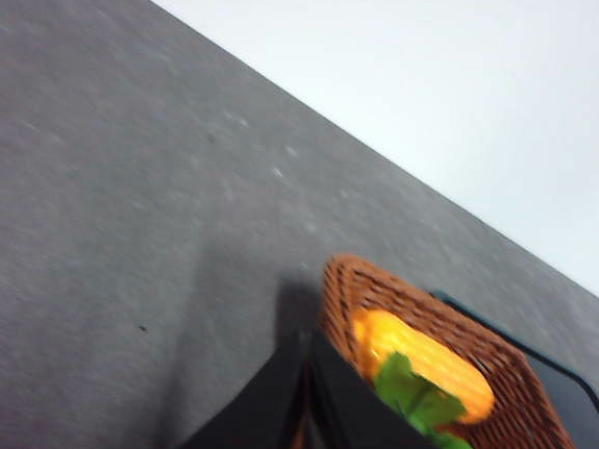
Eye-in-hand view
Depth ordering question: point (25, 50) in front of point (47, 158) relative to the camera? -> no
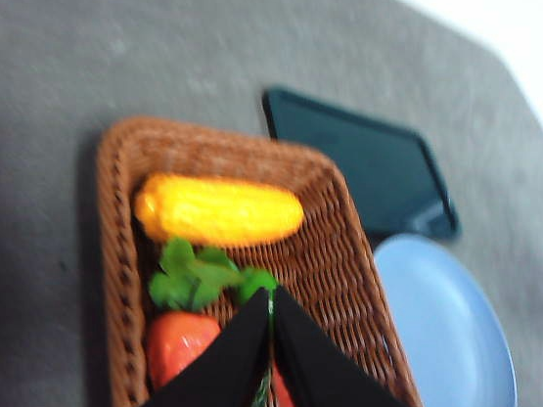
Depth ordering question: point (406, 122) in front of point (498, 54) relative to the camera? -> yes
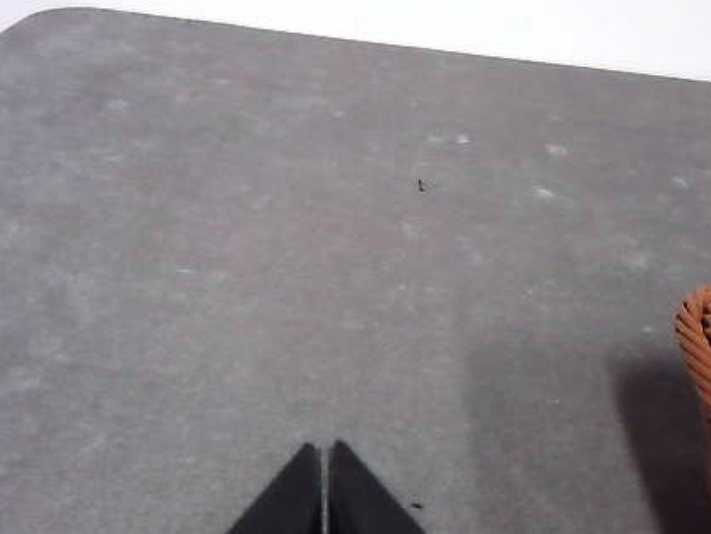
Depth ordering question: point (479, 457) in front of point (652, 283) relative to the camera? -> yes
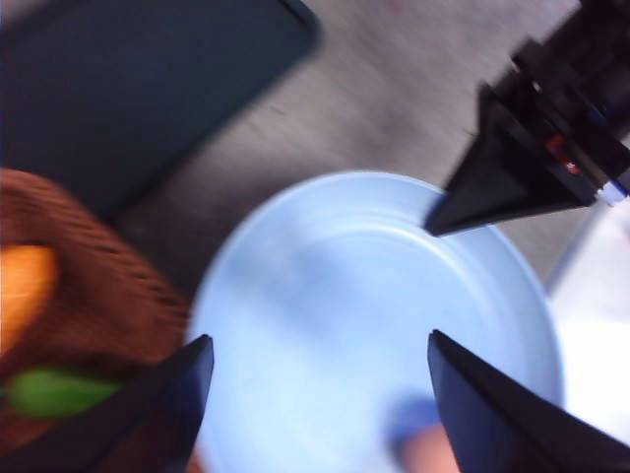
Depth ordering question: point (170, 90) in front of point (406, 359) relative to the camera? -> no
